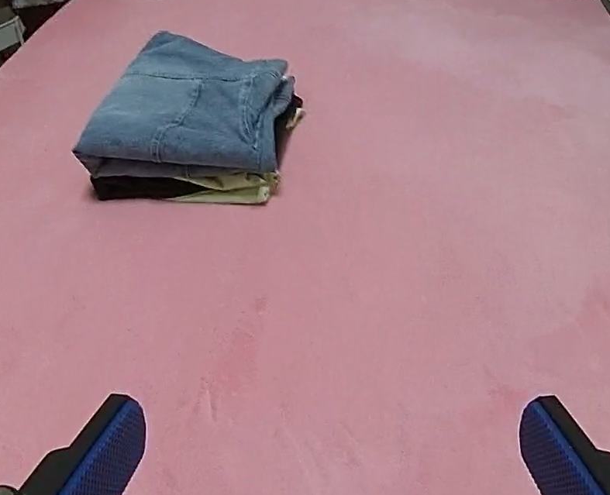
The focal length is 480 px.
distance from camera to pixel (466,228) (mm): 599
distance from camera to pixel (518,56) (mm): 963
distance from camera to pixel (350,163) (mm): 689
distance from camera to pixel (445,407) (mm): 435
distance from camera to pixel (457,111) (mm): 795
